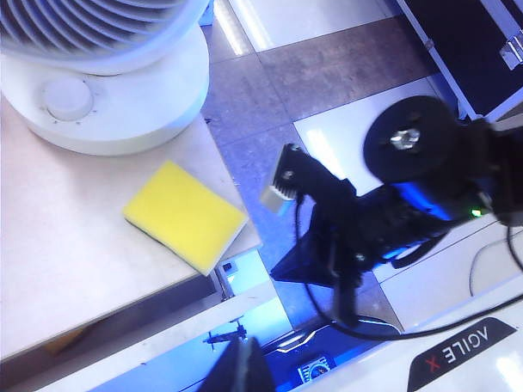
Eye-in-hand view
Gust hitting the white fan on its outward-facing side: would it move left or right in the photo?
right
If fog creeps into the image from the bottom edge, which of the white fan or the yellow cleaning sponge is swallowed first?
the yellow cleaning sponge
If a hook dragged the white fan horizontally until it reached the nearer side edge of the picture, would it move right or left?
left
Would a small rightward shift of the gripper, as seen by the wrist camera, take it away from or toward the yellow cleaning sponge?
away from
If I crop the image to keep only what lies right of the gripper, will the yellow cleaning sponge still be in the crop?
no
